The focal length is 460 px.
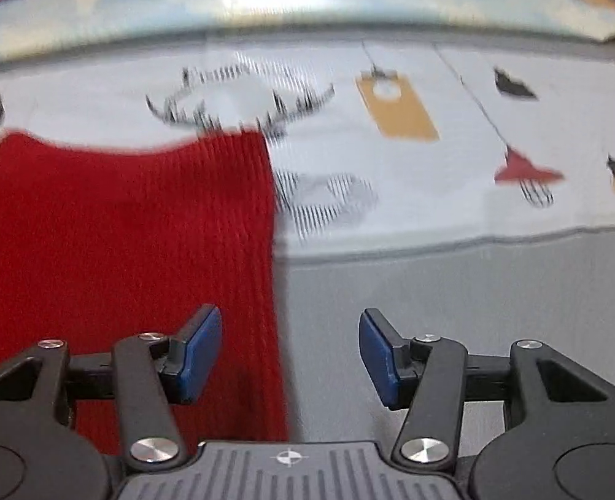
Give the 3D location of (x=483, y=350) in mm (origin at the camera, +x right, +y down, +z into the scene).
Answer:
(108, 63, 266)

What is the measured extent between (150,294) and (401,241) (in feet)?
0.565

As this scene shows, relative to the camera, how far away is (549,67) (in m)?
0.522

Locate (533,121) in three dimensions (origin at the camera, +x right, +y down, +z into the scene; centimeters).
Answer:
(24.0, -13.0, 43.3)

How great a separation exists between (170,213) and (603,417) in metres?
0.261

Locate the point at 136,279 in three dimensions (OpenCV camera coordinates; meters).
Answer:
(-0.098, 0.018, 0.252)

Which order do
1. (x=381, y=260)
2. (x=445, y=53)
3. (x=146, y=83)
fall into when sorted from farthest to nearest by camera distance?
(x=445, y=53)
(x=146, y=83)
(x=381, y=260)

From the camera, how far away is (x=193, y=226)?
273mm

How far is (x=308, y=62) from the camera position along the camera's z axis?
0.475m

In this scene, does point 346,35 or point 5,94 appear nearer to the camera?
point 5,94

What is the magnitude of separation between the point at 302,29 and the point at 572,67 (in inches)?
15.04

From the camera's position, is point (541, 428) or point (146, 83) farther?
point (146, 83)

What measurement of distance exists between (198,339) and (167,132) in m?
0.319

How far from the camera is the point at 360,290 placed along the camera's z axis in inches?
11.53

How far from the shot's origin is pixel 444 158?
382mm

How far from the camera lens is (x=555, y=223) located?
0.340 m

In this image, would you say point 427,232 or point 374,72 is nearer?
point 427,232

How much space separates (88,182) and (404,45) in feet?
1.347

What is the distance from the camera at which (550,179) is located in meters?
0.374

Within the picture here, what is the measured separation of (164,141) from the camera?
379 mm

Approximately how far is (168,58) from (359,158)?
26.4 cm

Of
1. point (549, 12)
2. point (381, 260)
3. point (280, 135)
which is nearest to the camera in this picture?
point (381, 260)

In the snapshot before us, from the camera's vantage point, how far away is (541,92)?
1.562ft
